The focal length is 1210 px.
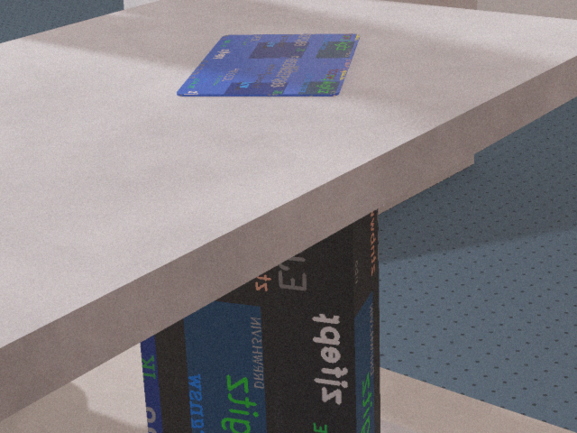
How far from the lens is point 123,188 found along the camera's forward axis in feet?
1.040

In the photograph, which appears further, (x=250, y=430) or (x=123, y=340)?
(x=250, y=430)

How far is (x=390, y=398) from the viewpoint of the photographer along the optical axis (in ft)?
2.163

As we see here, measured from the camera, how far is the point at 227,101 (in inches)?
15.39

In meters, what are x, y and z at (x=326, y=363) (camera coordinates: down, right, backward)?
(0.057, 0.015, -0.471)

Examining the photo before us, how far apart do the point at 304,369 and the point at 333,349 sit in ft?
0.052

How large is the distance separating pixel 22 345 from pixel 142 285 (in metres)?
0.035

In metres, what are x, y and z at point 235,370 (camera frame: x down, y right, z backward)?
(0.062, -0.021, -0.487)

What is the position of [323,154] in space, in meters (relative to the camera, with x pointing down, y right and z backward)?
(-0.017, 0.010, -0.337)

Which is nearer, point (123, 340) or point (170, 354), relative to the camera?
point (123, 340)

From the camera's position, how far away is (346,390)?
18.60 inches

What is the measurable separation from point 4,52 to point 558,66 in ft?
0.686

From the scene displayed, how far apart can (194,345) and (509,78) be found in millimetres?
171

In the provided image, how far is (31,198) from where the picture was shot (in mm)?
312

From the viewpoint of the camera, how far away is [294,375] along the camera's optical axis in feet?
1.569

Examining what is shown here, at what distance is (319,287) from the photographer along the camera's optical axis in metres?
0.460

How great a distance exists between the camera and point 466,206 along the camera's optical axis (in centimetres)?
263.1

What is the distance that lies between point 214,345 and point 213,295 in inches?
7.99

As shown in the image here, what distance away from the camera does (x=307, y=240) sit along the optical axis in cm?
31.4

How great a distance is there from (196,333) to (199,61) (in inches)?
4.44
